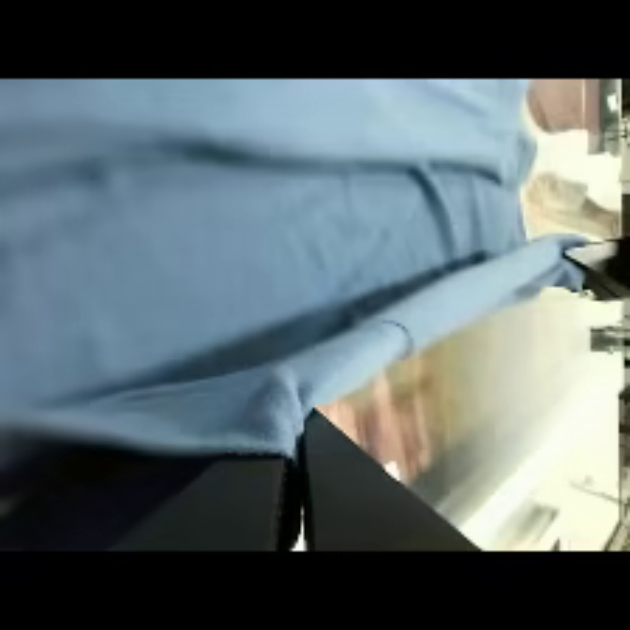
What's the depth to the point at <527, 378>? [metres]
Roughly 0.749 m.
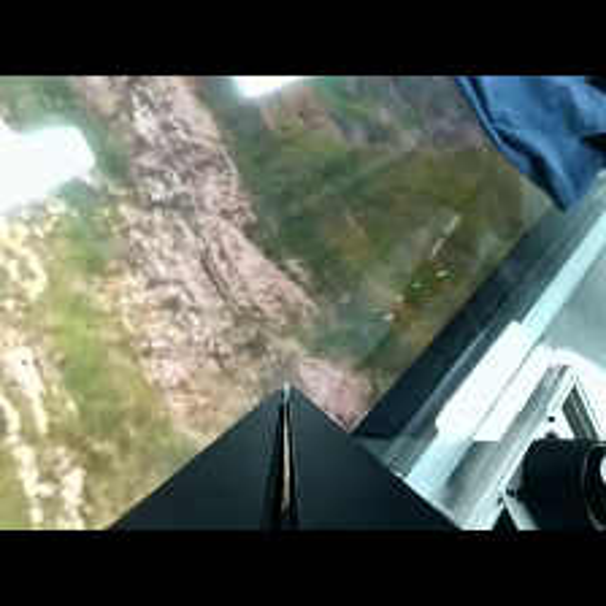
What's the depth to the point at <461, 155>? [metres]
Roughly 0.769 m.
